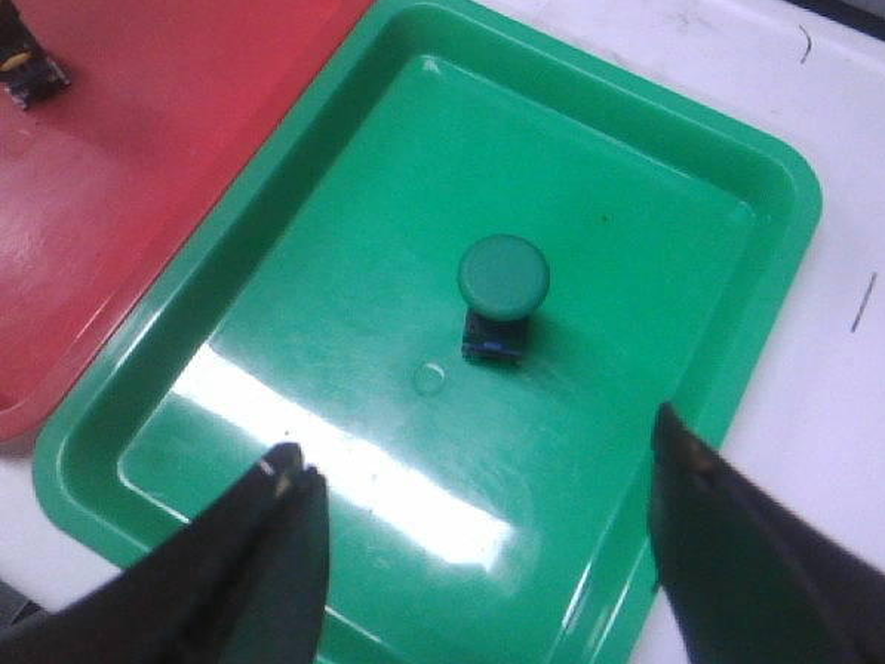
Input: Give me the side offset to the green button, measured from the fingertips. I need it in mm.
Output: Right by 9 mm
Input: Which side would I find the green tray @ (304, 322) on relative to my fingers, left or right?
Output: Left
Input: Compute the distance along the gripper's forward axis from the finger tips to the green tray. I need it in mm.
Output: 236 mm
Input: how far ahead of the gripper tips is the green button along its axis
I need it in mm.
Output: 181 mm
